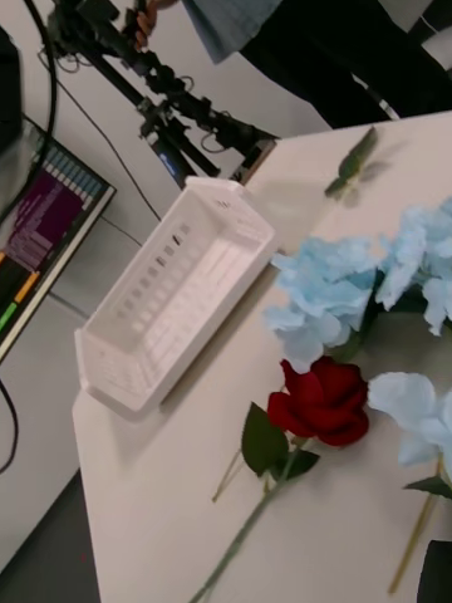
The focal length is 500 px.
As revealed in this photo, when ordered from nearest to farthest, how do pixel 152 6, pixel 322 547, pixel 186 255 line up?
pixel 322 547
pixel 186 255
pixel 152 6

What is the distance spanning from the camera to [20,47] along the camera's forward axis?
205.4cm

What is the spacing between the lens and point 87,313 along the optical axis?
2424 millimetres

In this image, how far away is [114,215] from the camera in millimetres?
2368

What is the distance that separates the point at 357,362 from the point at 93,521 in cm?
46.7

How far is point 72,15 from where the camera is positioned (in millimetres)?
1001

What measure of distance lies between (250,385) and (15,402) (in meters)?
2.163

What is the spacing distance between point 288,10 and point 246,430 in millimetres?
1278

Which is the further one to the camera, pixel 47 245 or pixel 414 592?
pixel 47 245

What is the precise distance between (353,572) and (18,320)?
73.23 inches

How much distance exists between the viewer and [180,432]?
66.1cm

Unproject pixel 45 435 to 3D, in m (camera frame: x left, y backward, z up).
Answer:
(0.953, -2.534, -0.710)

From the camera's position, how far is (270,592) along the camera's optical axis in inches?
15.91

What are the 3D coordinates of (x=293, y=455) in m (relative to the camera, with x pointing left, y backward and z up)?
(-0.062, -0.459, -0.143)

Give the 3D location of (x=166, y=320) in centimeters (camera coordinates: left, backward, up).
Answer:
(10.9, -89.5, -3.6)

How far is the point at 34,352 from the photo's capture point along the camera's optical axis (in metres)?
2.383

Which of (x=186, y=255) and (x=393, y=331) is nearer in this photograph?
(x=393, y=331)

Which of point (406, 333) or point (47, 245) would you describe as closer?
point (406, 333)

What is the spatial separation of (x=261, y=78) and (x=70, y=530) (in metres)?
2.430

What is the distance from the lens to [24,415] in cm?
245.7

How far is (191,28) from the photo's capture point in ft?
7.533

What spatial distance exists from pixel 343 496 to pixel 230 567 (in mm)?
135

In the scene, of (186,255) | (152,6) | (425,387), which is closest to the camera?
(425,387)
